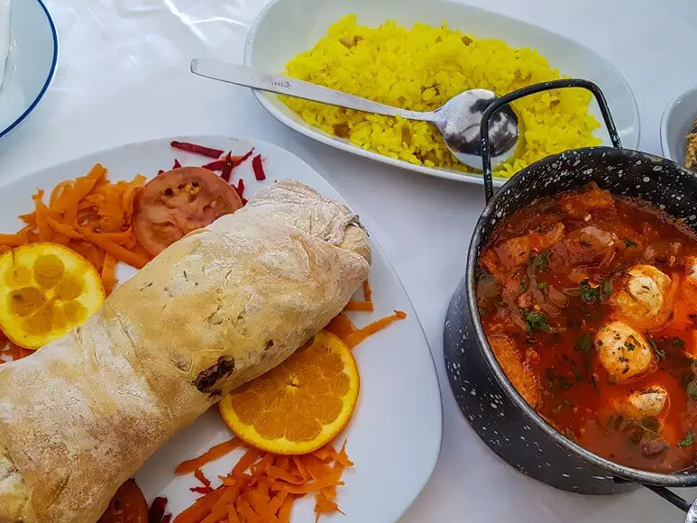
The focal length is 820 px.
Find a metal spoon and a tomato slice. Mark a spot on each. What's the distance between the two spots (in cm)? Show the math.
Metal spoon: at (444, 118), depth ≈ 47.7 cm
Tomato slice: at (180, 206), depth ≈ 44.2 cm
Offset in the image plane ≈ 15.4 cm
Depth offset = 47.7 - 44.2 = 3.5 cm
Total distance = √(offset in the image plane² + depth offset²) = √(15.4² + 3.5²) = 15.8 cm
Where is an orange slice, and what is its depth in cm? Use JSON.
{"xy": [297, 399], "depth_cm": 41.4}
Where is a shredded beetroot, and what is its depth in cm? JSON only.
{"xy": [197, 149], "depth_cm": 45.6}
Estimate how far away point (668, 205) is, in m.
0.414
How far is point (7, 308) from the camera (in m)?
0.405
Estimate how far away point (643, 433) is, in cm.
37.7
